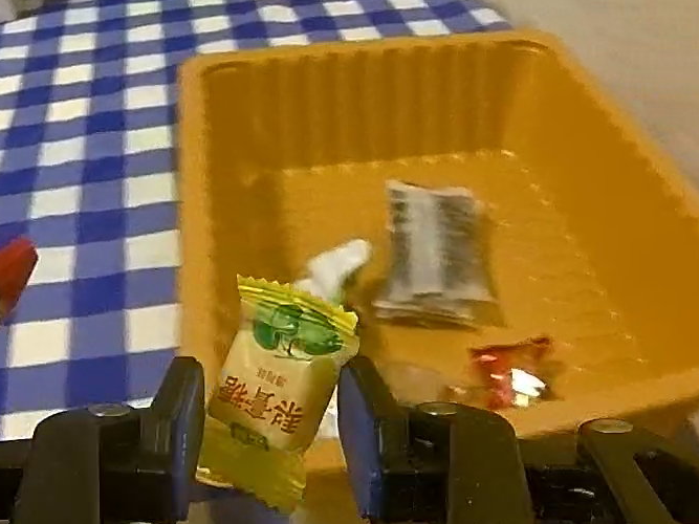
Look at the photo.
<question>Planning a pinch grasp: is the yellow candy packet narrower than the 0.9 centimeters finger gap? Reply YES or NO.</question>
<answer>NO</answer>
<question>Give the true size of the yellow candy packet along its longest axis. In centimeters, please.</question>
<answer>approx. 3.9 centimeters</answer>
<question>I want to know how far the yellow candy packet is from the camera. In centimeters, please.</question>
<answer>approx. 14.3 centimeters</answer>
